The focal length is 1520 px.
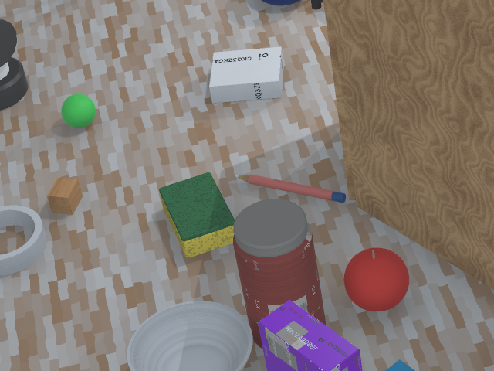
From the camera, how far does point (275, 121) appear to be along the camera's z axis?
185.4 centimetres

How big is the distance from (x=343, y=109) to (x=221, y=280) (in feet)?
0.74

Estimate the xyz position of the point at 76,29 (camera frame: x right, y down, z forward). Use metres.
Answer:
(-0.233, -0.212, 2.071)

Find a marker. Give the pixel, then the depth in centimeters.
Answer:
(293, 188), 174.0 centimeters

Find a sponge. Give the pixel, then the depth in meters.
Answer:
[197, 214], 1.694 meters

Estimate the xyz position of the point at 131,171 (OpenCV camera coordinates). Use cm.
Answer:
(-13.8, -1.6, 181.9)

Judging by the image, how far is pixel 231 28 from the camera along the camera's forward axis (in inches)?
79.50

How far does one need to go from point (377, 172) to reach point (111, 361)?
0.35 metres

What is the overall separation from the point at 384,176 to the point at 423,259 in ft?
0.32

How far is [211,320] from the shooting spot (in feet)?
5.18

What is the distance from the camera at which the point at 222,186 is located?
177.5 centimetres

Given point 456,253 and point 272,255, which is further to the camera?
point 456,253

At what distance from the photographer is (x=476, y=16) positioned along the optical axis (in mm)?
1369

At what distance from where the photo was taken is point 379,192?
1.66 m

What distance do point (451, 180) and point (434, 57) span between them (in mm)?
149

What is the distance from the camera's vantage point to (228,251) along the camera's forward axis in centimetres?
168.8

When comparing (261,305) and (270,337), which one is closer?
(270,337)

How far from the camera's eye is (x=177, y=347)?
5.180 feet

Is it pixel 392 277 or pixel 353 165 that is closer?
pixel 392 277
